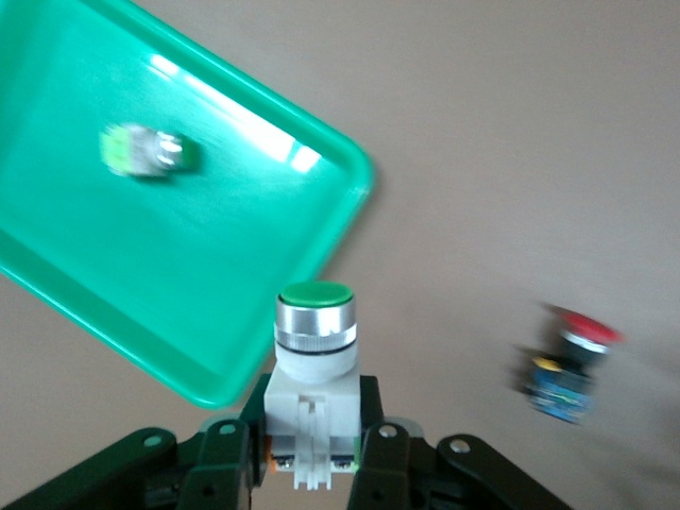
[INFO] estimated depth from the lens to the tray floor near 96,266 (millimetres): 366
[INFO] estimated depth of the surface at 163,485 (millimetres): 104
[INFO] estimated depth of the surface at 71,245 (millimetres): 367
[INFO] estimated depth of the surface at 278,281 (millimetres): 348
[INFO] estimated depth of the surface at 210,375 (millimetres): 360
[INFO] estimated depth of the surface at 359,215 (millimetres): 335
